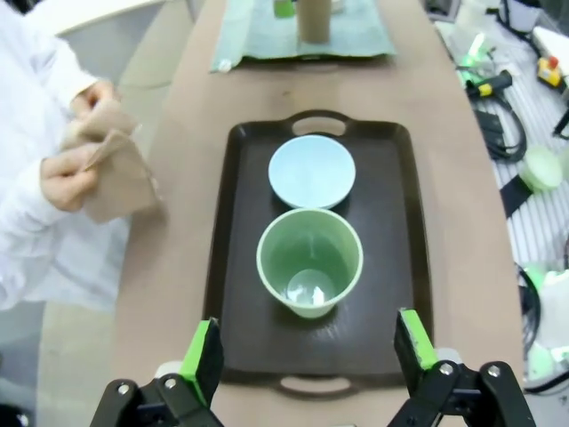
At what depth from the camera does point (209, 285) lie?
0.394 m

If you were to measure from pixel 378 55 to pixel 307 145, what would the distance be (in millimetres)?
327

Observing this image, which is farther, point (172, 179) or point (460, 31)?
point (460, 31)

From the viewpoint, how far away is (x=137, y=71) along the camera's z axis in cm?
191.1

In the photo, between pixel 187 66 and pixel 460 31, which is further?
pixel 460 31

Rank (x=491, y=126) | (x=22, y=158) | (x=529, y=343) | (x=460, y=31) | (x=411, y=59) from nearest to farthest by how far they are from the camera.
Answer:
1. (x=22, y=158)
2. (x=529, y=343)
3. (x=411, y=59)
4. (x=491, y=126)
5. (x=460, y=31)

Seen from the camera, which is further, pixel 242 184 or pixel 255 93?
pixel 255 93

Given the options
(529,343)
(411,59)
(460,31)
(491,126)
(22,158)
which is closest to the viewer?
(22,158)

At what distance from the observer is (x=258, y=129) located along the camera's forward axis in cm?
50.4

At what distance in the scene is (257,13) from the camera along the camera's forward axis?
26.22 inches

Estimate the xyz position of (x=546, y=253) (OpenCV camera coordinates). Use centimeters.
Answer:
(56.4, 7.6, 53.1)

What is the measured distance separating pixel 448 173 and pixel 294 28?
458 mm

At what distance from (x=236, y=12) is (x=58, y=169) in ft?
2.025

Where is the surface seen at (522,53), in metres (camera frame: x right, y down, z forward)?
(0.822, -0.570, 0.792)

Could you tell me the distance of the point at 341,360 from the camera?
0.367 meters

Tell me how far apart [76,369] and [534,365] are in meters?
1.683

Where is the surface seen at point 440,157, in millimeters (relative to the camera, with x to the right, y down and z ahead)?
(254, -99, 480)

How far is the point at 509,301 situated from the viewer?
0.375 metres

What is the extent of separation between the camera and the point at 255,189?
47.5cm

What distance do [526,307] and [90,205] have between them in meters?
0.723

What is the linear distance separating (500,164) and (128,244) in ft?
2.568

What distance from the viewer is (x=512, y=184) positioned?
59.3cm

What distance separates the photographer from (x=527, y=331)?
0.447 meters
